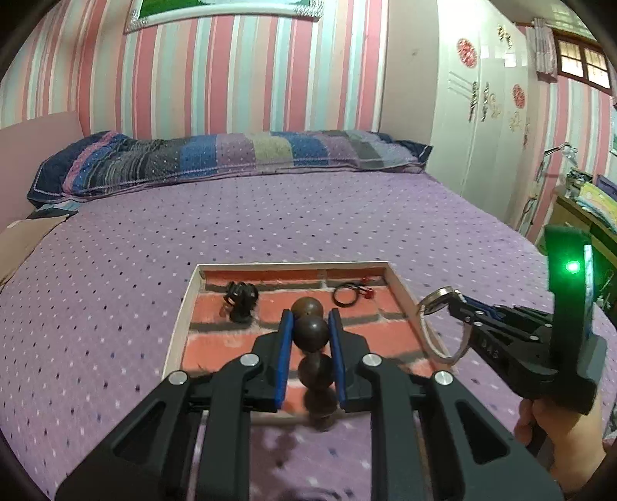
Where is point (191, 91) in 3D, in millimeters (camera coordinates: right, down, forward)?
(-761, -1048, 1142)

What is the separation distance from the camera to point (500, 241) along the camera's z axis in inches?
23.61

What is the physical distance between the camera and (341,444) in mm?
181

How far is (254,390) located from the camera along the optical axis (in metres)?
0.062

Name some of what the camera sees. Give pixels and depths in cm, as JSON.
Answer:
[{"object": "black hair clip", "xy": [241, 297], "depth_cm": 30.7}, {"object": "shallow white-rimmed tray", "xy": [181, 328], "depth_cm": 26.8}]

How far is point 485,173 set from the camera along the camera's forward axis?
4.518 ft

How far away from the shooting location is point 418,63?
1.023 meters

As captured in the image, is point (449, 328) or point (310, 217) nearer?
point (449, 328)

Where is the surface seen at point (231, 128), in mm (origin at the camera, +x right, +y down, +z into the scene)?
(-519, -831, 1370)

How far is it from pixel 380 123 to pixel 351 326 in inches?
69.35

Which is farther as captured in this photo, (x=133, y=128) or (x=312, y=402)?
(x=133, y=128)

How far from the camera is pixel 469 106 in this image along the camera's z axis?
1.059m

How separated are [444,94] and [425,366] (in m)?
1.447

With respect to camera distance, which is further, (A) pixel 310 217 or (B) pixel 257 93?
(B) pixel 257 93

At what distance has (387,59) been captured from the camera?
4.216 feet

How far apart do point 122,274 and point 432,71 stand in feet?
5.472

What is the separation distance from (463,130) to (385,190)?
3.026 feet

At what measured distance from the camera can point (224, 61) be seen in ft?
3.582
